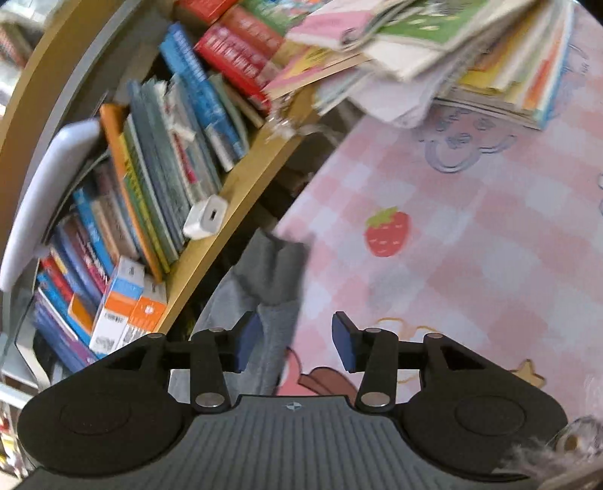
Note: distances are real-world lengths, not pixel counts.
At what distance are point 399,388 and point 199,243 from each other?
280 mm

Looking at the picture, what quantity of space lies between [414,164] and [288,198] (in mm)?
242

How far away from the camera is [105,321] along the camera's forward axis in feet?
1.021

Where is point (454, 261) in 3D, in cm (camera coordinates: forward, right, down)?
(15.3, 9.9, 0.5)

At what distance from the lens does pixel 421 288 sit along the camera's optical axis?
0.534 ft

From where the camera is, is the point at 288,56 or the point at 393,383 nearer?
the point at 393,383

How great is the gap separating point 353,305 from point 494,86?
0.182 meters

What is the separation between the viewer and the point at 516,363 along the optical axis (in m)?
0.103

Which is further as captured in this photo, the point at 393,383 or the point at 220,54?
the point at 220,54

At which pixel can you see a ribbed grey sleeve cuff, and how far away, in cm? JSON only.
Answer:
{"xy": [279, 264], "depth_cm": 25.3}

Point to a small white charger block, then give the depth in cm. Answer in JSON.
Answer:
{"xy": [205, 218], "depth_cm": 29.7}

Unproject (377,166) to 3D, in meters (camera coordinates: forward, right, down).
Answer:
(0.232, 0.074, -0.076)

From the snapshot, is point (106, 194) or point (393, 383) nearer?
point (393, 383)

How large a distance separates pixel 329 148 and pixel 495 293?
0.254 meters

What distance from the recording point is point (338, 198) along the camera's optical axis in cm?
25.2

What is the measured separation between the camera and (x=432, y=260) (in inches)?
6.49

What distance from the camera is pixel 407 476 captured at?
0.034 m

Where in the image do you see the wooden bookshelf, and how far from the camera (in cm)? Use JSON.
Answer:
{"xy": [245, 181], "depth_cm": 31.5}

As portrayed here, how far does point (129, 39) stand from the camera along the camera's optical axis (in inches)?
9.84

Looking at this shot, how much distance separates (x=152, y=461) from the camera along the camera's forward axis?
0.116 feet
